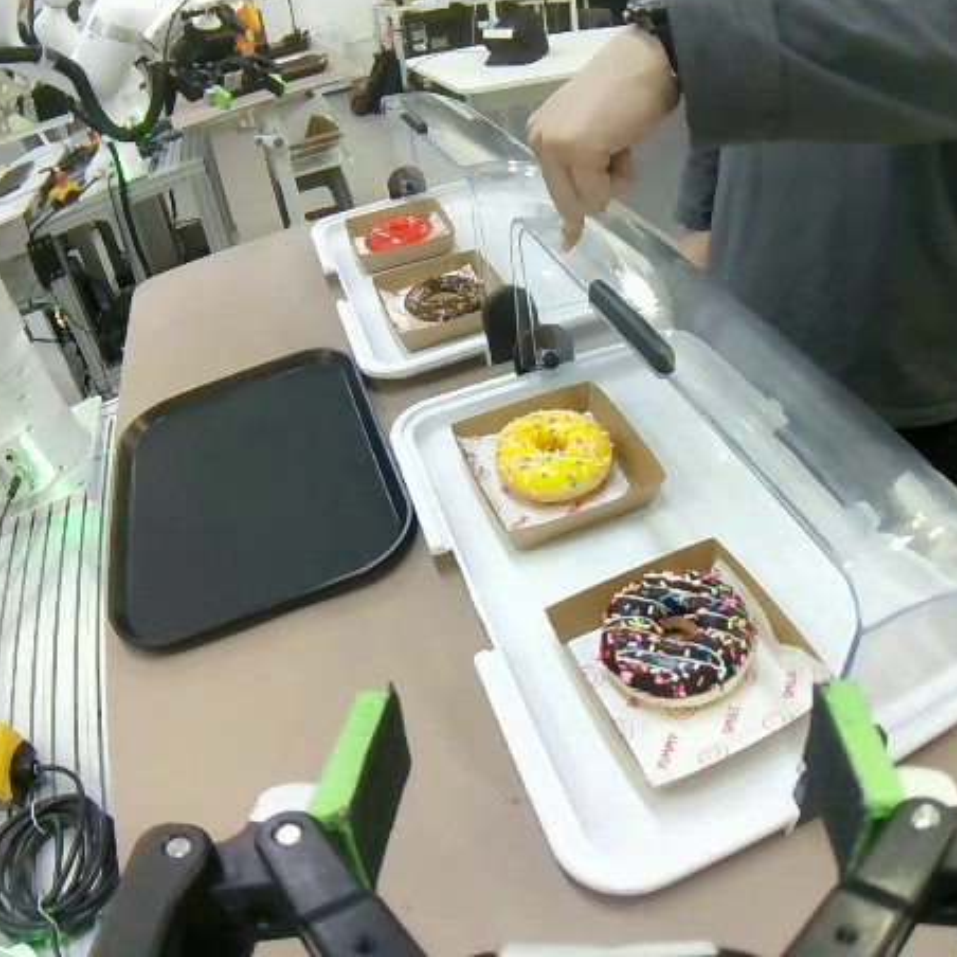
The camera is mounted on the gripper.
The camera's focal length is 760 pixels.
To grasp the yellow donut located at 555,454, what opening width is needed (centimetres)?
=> 8.8 centimeters
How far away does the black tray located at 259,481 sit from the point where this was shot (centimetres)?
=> 64.2 centimeters
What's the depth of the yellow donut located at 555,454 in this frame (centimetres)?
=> 58.2 centimeters
